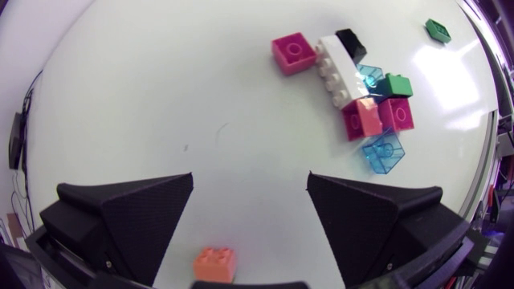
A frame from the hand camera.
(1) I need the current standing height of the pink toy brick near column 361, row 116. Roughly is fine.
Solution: 3 cm
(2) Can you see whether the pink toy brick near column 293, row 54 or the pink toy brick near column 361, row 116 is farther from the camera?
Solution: The pink toy brick near column 293, row 54
